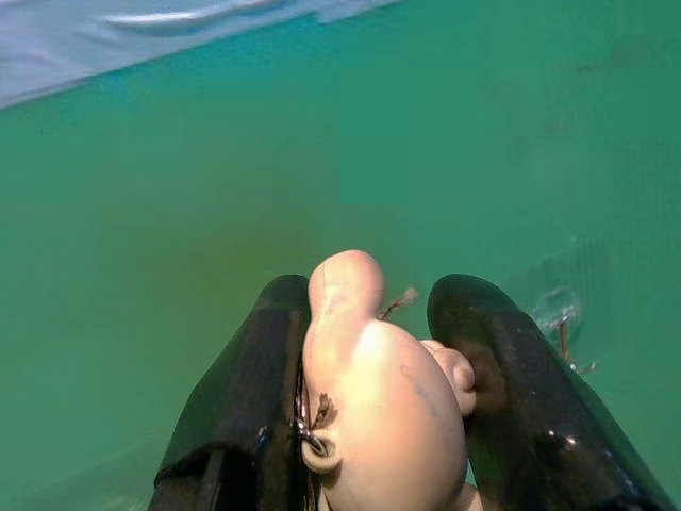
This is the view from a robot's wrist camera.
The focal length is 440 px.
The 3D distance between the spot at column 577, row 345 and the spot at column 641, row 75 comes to 121 millimetres.
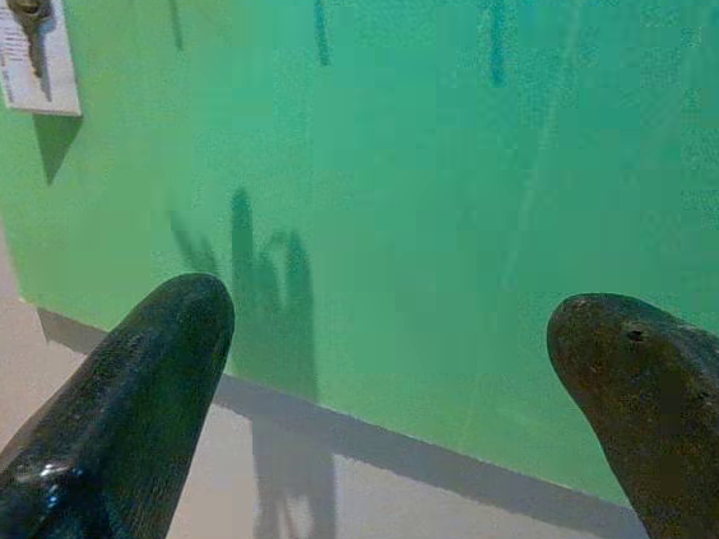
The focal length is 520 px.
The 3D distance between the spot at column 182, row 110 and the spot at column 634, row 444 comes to 322 millimetres.
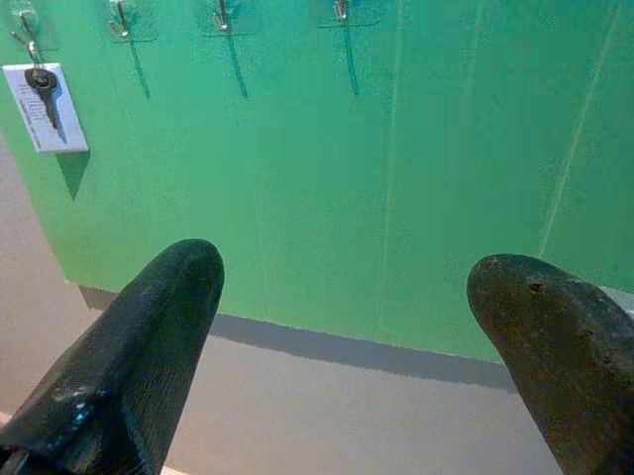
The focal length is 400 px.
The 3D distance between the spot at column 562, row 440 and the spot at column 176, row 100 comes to 358 millimetres.
